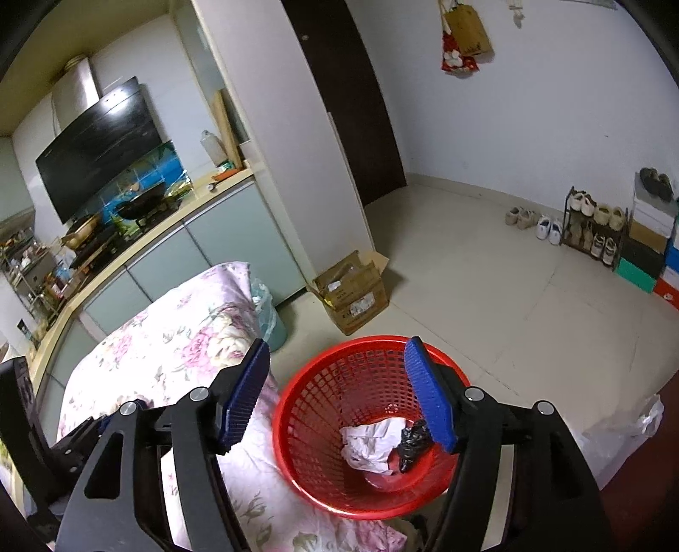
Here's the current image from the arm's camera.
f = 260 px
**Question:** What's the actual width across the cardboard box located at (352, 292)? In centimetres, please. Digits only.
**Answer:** 32.2

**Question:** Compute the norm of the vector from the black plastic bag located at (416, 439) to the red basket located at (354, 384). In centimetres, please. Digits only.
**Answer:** 12.6

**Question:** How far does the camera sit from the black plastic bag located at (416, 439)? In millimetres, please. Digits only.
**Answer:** 310

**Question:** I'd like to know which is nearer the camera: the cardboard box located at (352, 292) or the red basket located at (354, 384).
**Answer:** red basket

